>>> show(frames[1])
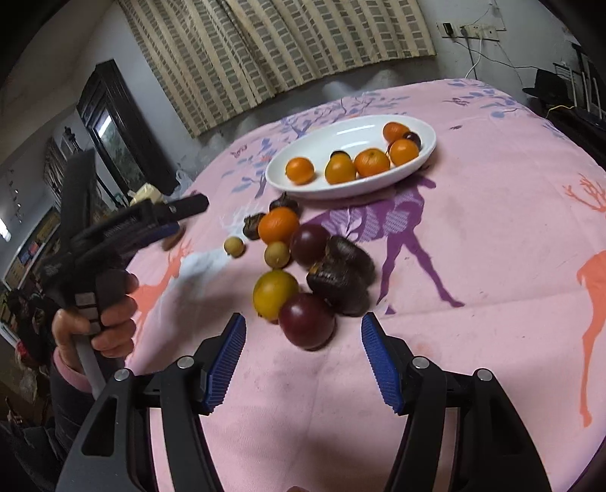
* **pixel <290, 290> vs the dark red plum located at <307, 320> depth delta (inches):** 1.3
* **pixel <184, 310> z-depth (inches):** 9.9
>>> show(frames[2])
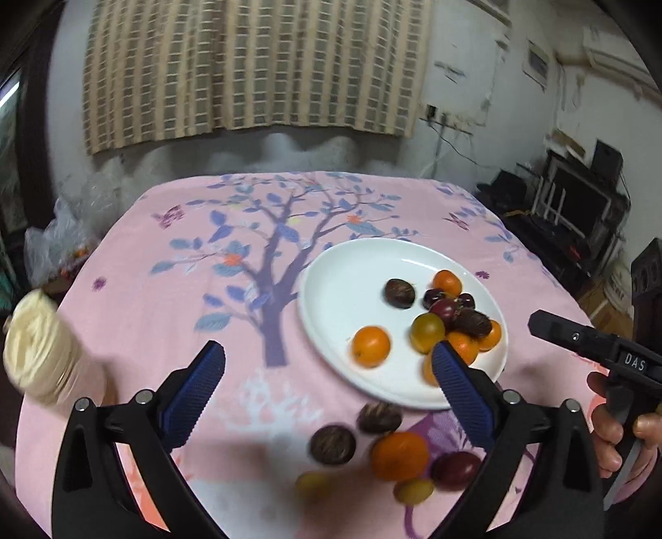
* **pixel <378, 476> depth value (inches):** 5.8
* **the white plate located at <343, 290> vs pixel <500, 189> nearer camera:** white plate located at <343, 290>
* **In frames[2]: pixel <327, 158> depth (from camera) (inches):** 40.2
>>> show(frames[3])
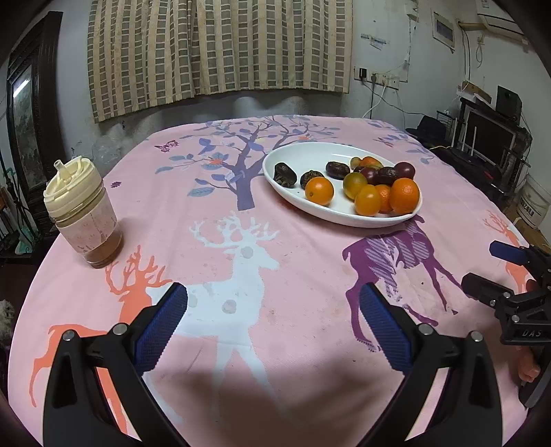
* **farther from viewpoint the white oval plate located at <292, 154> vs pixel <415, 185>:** white oval plate located at <292, 154>
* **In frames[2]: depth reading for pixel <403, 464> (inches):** 5.6
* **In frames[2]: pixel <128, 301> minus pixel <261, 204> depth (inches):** -8.7
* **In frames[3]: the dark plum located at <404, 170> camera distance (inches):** 11.2
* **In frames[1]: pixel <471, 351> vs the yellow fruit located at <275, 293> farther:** yellow fruit located at <275, 293>
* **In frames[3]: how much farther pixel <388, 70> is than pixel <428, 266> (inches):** 27.2
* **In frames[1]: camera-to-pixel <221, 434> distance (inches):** 5.1
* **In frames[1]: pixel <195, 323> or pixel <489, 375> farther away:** pixel <195, 323>
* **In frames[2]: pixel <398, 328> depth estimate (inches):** 10.9
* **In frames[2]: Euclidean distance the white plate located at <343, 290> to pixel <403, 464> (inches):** 8.3
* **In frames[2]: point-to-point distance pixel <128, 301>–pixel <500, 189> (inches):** 56.9
